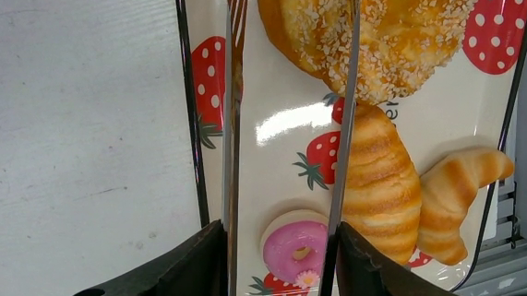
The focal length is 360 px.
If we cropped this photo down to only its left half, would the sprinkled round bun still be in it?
no

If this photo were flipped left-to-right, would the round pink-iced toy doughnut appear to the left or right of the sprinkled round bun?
right

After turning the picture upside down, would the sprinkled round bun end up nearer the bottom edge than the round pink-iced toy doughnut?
yes

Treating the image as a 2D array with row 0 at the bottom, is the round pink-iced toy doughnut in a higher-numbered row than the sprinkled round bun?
no

